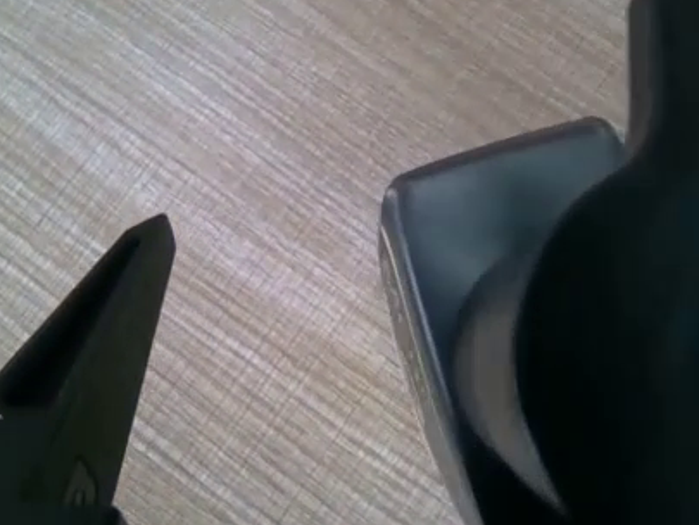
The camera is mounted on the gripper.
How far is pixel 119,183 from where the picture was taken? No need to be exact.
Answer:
0.19 m.
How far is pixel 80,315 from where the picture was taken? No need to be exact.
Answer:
0.09 m.
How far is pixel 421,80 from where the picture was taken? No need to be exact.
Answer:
0.19 m.
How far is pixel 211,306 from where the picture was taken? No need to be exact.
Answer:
0.18 m.
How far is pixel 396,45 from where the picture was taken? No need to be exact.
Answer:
0.19 m.
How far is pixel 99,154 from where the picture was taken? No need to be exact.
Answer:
0.19 m.
